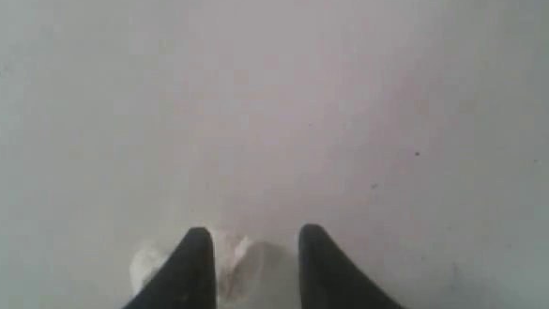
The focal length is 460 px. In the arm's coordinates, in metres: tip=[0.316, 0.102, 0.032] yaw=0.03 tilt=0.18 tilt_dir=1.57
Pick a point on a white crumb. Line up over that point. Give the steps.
White crumb: pixel (235, 265)
Spot straight below the gripper: (251, 239)
Error right in the image ≈ -0.005 m
Error up in the image ≈ -0.008 m
Image right, in the arm's axes = (cos(yaw), sin(yaw)) = (cos(0.03), sin(0.03)) = (1.000, 0.030)
Image up, in the arm's axes = (-sin(yaw), cos(yaw)) = (-0.030, 1.000)
Move = error right * image right + error up * image up = -0.005 * (1.000, 0.030) + (-0.008) * (-0.030, 1.000) = (-0.005, -0.008) m
Target = tip + move = (0.316, 0.102) + (-0.005, -0.008) = (0.311, 0.094) m
Length of the move = sqrt((-0.005)^2 + (-0.008)^2) = 0.009 m
Lined up already (within 0.02 m)? 0.009 < 0.02, so yes
